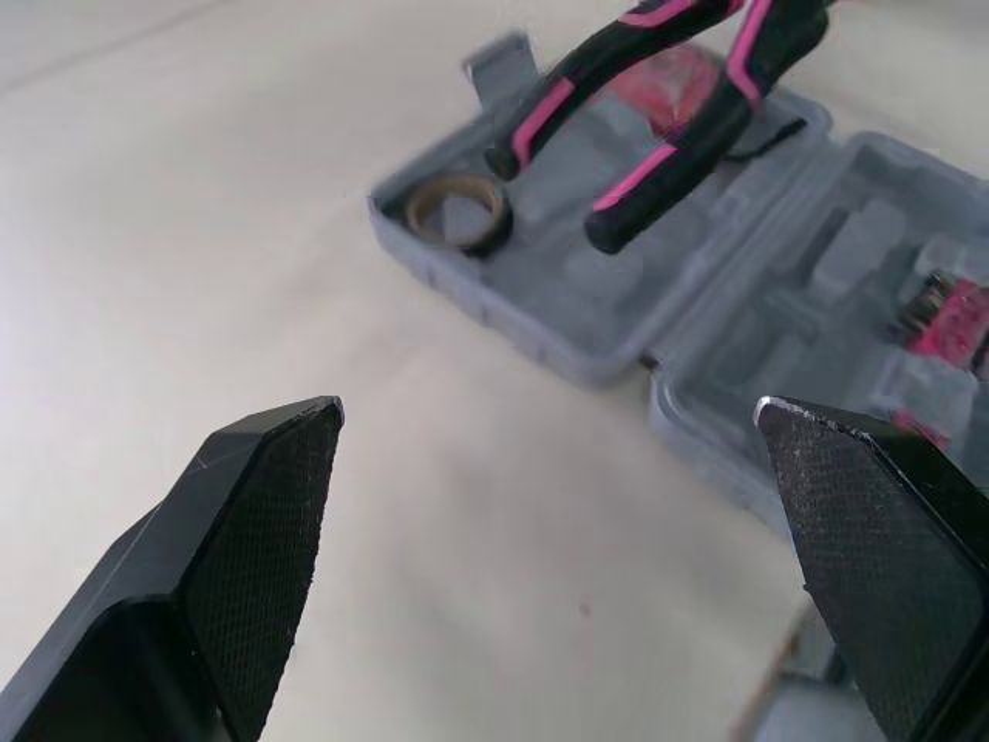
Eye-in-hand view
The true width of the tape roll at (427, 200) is 4.2cm.
